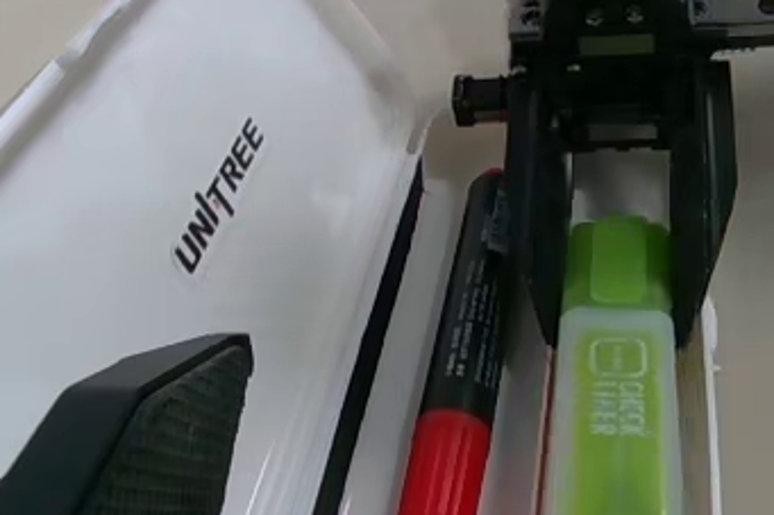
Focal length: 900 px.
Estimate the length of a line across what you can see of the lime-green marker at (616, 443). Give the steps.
True size ≈ 2.6 cm
Edge pixels: (550, 443), (677, 443)
Apparent size = 677 - 550 = 127 px
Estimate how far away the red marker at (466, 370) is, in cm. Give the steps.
True size ≈ 1.6 cm
Edge pixels: (430, 363), (497, 376)
Apparent size = √((497 - 430)² + (376 - 363)²) = 68 px
Depth = focal length × true size / apparent size = 900 × 1.6 / 68 = 21.2 cm
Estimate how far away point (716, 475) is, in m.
0.192
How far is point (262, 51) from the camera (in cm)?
24.1
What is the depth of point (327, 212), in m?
0.245
